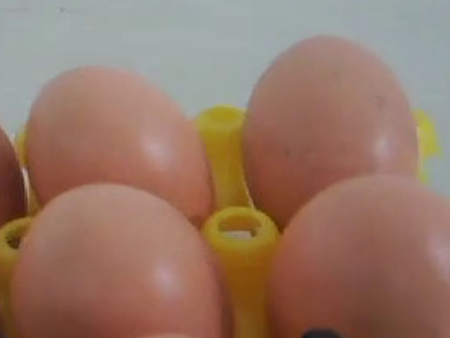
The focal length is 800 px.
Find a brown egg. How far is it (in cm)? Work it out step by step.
Position in the image: (328, 117)
Edges: (244, 152), (401, 90)
Span in the image = sqrt((401 - 244)^2 + (152 - 90)^2) = 169 px
Physical span: about 3.8 cm
Distance = focal length * physical span / span in the image = 800 * 3.8 / 169 = 18.0 cm
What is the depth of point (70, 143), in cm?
17.1
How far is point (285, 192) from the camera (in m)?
0.177
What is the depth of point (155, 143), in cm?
17.1
